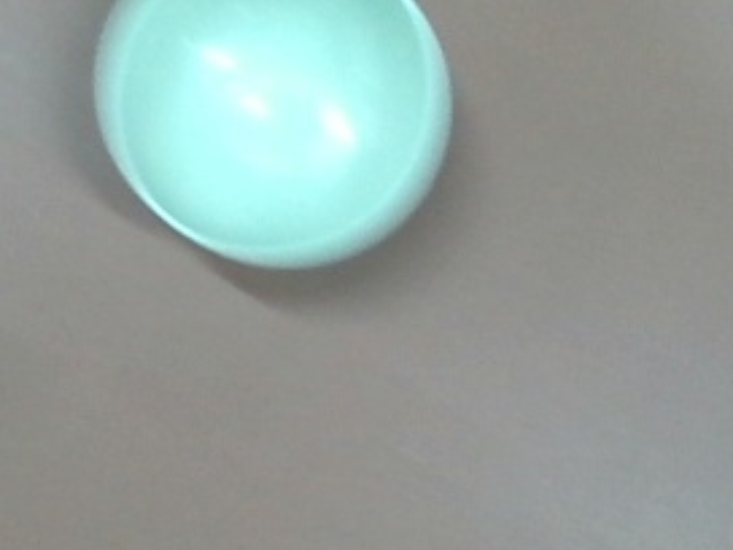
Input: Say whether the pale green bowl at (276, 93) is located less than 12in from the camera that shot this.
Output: No
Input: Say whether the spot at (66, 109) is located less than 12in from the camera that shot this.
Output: No
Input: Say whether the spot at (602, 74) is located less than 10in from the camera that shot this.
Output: No
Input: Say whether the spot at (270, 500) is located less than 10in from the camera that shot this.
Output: No
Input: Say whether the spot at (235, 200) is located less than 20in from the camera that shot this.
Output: Yes
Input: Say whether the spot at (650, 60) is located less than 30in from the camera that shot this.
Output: Yes
